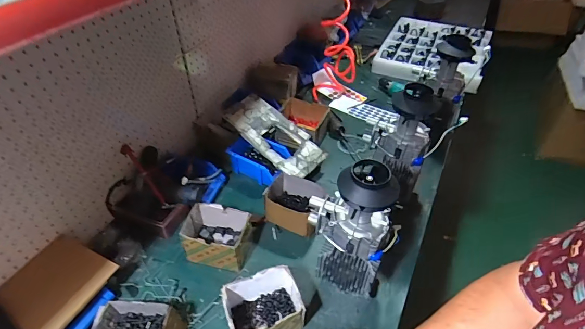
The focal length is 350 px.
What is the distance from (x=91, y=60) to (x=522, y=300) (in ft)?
2.758

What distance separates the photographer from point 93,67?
74.4 cm

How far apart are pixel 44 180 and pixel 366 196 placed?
0.654 meters

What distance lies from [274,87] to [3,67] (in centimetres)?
81.1

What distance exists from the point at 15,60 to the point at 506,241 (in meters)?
2.367

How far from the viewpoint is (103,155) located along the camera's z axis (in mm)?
847

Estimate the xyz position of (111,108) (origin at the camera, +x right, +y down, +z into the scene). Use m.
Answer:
(-0.421, -0.131, 0.820)

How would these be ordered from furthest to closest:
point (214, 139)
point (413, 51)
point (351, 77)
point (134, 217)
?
point (413, 51), point (351, 77), point (214, 139), point (134, 217)

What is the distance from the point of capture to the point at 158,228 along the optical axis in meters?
0.881

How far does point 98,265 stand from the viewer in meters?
0.875

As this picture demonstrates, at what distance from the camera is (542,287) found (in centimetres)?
36.1

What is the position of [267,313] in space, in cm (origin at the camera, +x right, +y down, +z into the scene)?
(-5.3, 32.0, 75.6)

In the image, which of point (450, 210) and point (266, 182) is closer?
point (266, 182)

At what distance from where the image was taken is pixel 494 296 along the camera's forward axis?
1.334 feet

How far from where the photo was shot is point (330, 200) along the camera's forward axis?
0.725 m

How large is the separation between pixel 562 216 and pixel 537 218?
0.506 feet

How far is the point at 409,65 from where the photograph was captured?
157.1 cm

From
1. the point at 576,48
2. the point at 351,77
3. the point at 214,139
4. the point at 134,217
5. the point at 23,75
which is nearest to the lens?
the point at 23,75

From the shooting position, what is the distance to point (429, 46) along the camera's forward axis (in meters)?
1.713

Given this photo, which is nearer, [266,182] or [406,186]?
[406,186]

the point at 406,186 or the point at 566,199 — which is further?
the point at 566,199

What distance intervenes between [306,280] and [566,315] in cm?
62.5

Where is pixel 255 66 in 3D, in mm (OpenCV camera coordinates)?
(-132, -350, 1265)
